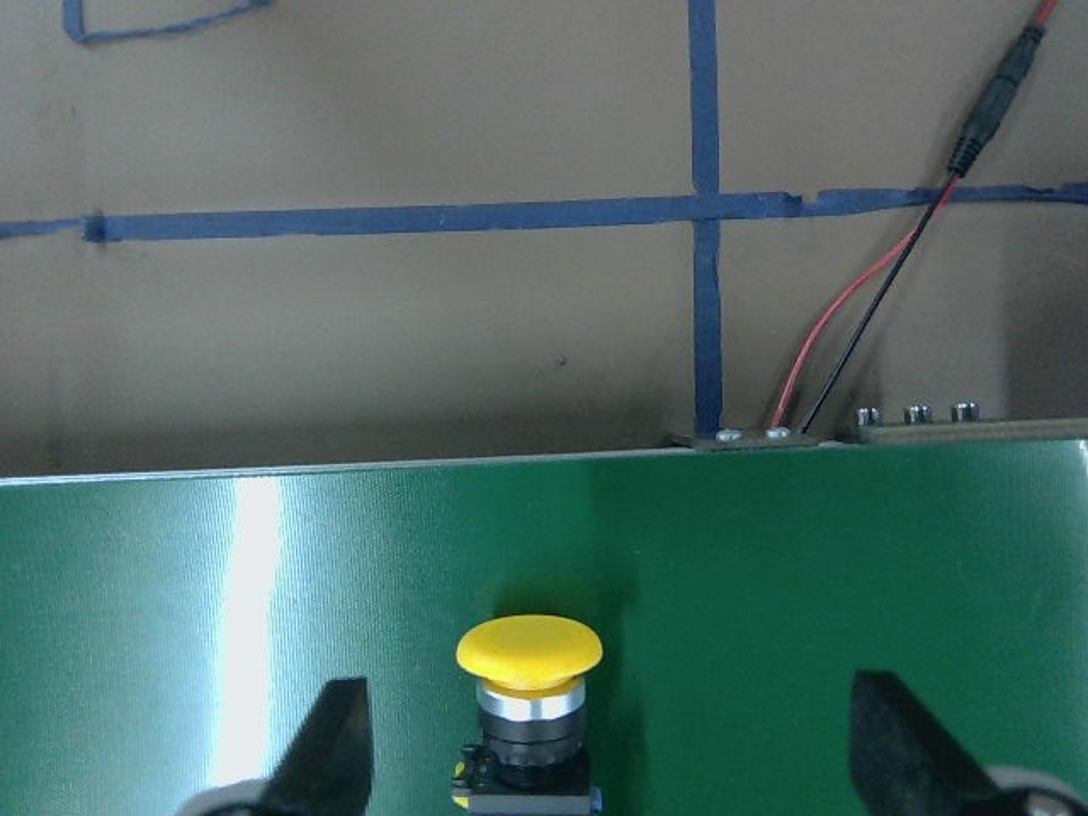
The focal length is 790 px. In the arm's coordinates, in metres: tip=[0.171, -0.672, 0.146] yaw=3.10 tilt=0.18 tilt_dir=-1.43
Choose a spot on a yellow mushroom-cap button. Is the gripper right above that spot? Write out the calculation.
Yellow mushroom-cap button: at (527, 653)
Spot straight below the gripper: (597, 621)
Error right in the image ≈ -0.020 m
Error up in the image ≈ -0.005 m
Image right, in the arm's axes = (cos(yaw), sin(yaw)) = (cos(3.10), sin(3.10)) = (-0.999, 0.042)
Image up, in the arm's axes = (-sin(yaw), cos(yaw)) = (-0.042, -0.999)
Move = error right * image right + error up * image up = -0.020 * (-0.999, 0.042) + (-0.005) * (-0.042, -0.999) = (0.020, 0.004) m
Target = tip + move = (0.171, -0.672) + (0.020, 0.004) = (0.191, -0.668) m
Distance to move = sqrt(0.020^2 + 0.004^2) = 0.02040 m
Lined up (within 0.02 m)? 0.02040 >= 0.02, so no
